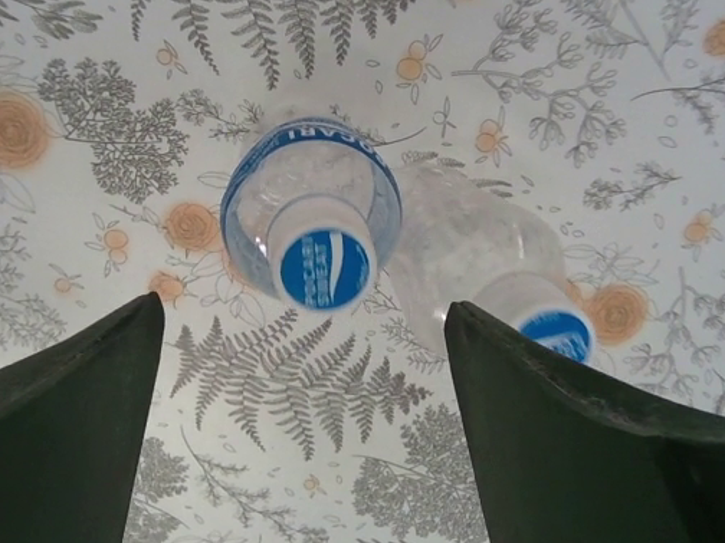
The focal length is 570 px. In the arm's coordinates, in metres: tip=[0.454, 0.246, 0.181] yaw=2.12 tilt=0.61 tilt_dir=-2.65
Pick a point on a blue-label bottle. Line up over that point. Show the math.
Blue-label bottle: pixel (258, 203)
Going straight down, the gripper lands at: (303, 297)
Offset right in the image ≈ -0.015 m
Offset up in the image ≈ 0.020 m
Image right, in the arm's axes = (cos(yaw), sin(yaw)) = (cos(2.12), sin(2.12)) = (-0.522, 0.853)
Image up, in the arm's axes = (-sin(yaw), cos(yaw)) = (-0.853, -0.522)
Move = offset right × image right + offset up × image up = -0.015 × (-0.522, 0.853) + 0.020 × (-0.853, -0.522) = (-0.009, -0.023) m
New position = tip + move = (0.454, 0.246) + (-0.009, -0.023) = (0.445, 0.223) m
Length of the move = √((-0.009)² + (-0.023)²) = 0.025 m
Already lined up (within 0.02 m)? 0.025 ≥ 0.02, so no
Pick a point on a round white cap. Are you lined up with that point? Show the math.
Round white cap: pixel (325, 265)
Going straight down, the gripper lands at: (303, 297)
Offset right in the image ≈ 0.006 m
Offset up in the image ≈ 0.009 m
Image right, in the arm's axes = (cos(yaw), sin(yaw)) = (cos(2.12), sin(2.12)) = (-0.522, 0.853)
Image up, in the arm's axes = (-sin(yaw), cos(yaw)) = (-0.853, -0.522)
Move = offset right × image right + offset up × image up = 0.006 × (-0.522, 0.853) + 0.009 × (-0.853, -0.522) = (-0.011, 0.000) m
New position = tip + move = (0.454, 0.246) + (-0.011, 0.000) = (0.443, 0.246) m
Length of the move = √((-0.011)² + 0.000²) = 0.011 m
Lined up (within 0.02 m)? 0.011 < 0.02, so yes
